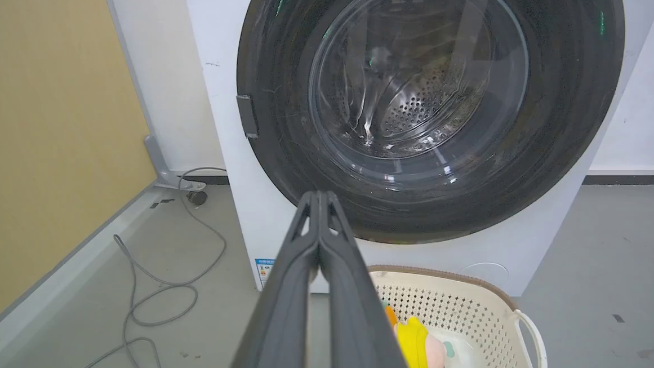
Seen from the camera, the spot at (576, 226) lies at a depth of 33 in.
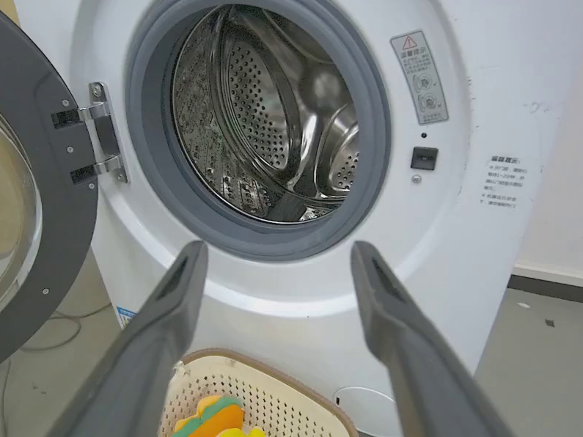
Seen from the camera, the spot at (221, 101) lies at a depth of 31 in.
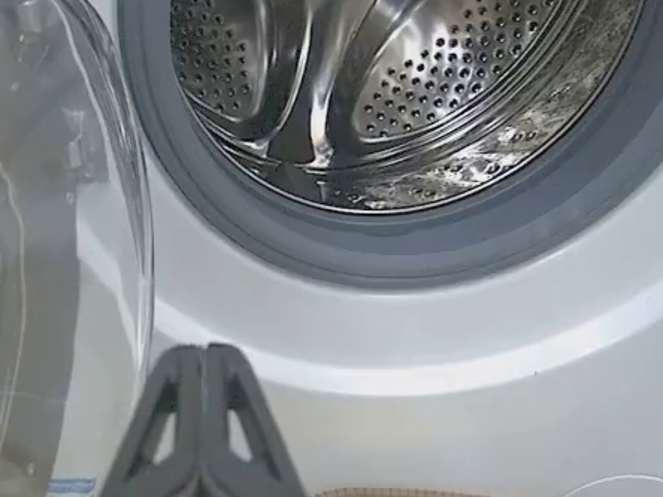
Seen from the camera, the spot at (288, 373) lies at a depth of 21 in.
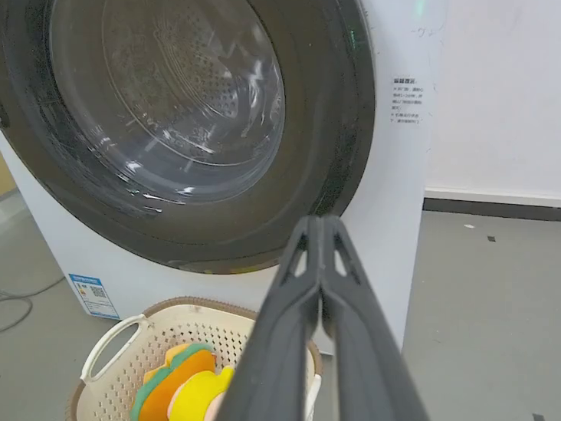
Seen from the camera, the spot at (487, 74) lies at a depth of 31 in.
